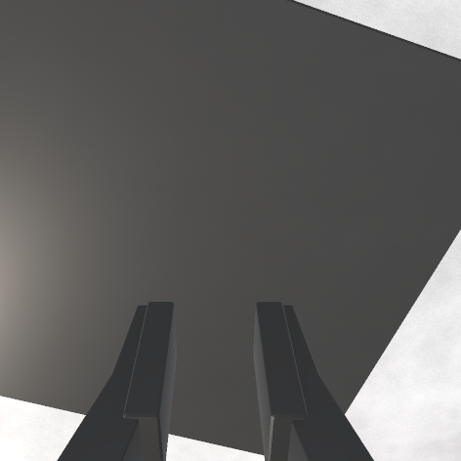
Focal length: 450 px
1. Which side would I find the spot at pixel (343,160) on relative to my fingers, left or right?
For the spot at pixel (343,160), it's right.
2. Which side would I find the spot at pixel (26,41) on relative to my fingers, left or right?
For the spot at pixel (26,41), it's left.
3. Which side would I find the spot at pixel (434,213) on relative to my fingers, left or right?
For the spot at pixel (434,213), it's right.
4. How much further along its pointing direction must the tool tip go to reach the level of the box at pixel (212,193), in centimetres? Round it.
7 centimetres.
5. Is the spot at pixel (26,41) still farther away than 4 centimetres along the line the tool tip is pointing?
yes
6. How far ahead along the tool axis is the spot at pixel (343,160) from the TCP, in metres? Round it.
Estimated 0.07 metres.
